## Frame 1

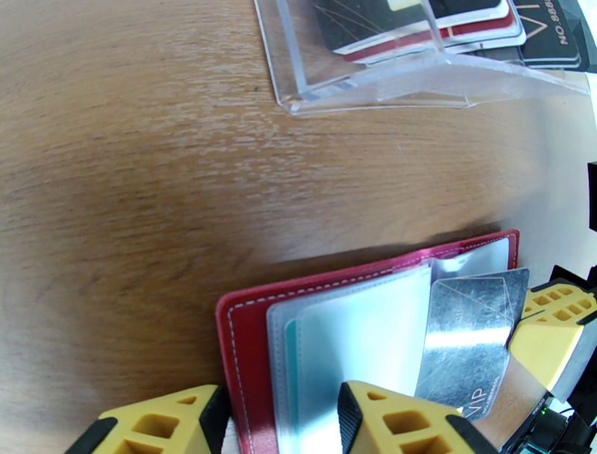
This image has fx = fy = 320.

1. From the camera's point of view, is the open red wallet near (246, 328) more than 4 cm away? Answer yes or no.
yes
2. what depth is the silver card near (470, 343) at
Estimated at 10.7 cm.
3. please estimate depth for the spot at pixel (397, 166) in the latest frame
Around 10.0 cm.
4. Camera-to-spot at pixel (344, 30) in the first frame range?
It's 7.2 cm away.
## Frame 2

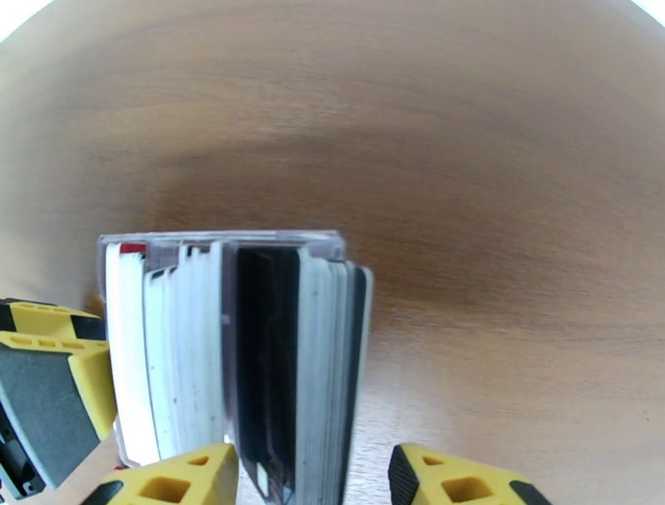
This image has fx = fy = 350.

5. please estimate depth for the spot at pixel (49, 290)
The spot at pixel (49, 290) sits about 18.2 cm away.
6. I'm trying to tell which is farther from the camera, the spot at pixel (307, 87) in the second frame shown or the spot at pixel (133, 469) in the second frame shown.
the spot at pixel (307, 87) in the second frame shown
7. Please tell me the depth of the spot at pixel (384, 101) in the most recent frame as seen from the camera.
Around 14.1 cm.
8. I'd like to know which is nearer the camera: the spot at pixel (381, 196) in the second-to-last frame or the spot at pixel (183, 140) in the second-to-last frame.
Closer: the spot at pixel (183, 140) in the second-to-last frame
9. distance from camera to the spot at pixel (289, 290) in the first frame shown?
Maybe 8.5 cm.
